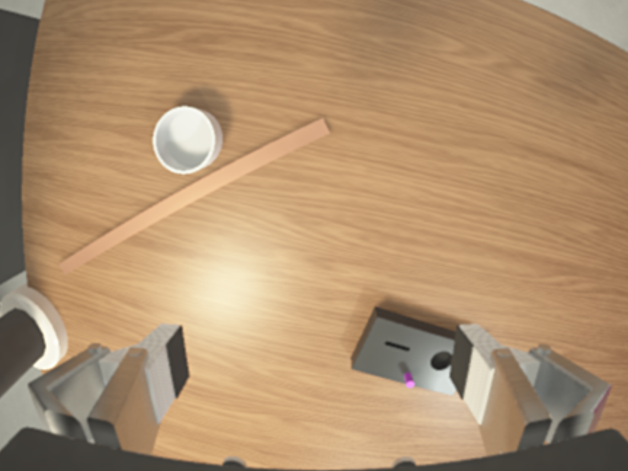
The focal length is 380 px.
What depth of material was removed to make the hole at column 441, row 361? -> roughly 1.1 cm
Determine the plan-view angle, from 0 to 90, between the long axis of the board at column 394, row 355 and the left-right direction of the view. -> roughly 19 deg
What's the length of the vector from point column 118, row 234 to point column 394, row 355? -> roughly 24.7 cm
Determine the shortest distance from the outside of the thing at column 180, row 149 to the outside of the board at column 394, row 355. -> roughly 16.7 cm
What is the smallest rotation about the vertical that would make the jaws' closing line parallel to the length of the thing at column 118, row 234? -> roughly 25 deg
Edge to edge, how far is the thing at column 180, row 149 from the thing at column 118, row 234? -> roughly 0.7 cm
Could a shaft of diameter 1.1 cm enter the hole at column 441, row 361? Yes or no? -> yes
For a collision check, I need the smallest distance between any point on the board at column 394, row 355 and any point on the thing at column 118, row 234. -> roughly 13.6 cm
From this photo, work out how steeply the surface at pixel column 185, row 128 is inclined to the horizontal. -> roughly 0 deg
